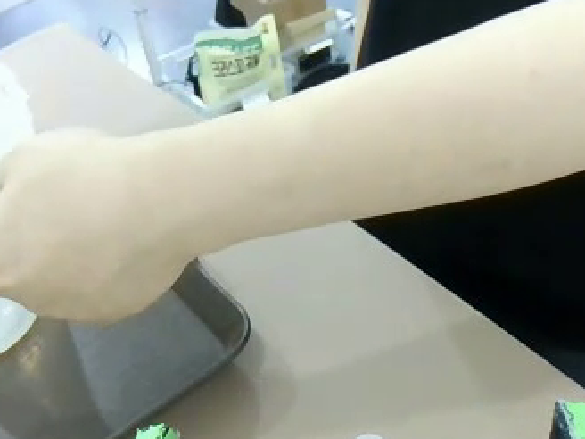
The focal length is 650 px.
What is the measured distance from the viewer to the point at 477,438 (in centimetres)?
33.8

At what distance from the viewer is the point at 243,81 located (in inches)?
81.50

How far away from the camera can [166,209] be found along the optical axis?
26.0 cm

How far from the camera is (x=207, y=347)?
0.41 metres

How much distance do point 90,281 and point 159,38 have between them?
281.4cm

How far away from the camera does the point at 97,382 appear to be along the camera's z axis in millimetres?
405

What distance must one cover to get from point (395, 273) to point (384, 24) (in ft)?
0.59

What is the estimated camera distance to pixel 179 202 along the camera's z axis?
26.0 cm

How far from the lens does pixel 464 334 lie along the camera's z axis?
0.39 metres

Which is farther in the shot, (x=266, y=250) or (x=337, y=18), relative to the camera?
(x=337, y=18)

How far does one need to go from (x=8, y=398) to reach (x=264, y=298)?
194 mm

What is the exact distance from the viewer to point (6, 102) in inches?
27.33

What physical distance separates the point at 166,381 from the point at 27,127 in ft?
1.09

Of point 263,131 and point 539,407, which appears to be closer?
point 263,131

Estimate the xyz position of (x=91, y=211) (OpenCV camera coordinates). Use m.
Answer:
(-0.084, -0.004, 0.262)

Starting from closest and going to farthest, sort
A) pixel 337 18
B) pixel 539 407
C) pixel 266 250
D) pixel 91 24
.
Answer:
pixel 539 407 < pixel 266 250 < pixel 337 18 < pixel 91 24

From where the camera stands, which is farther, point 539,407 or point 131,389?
point 131,389

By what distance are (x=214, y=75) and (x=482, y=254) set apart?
5.455 feet

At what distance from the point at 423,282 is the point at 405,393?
91 mm

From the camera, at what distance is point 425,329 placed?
404 millimetres

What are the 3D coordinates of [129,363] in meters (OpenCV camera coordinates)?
(-0.110, 0.093, 0.413)

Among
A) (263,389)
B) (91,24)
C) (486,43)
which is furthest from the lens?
(91,24)

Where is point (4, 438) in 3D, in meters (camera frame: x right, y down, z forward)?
(-0.193, 0.138, 0.381)
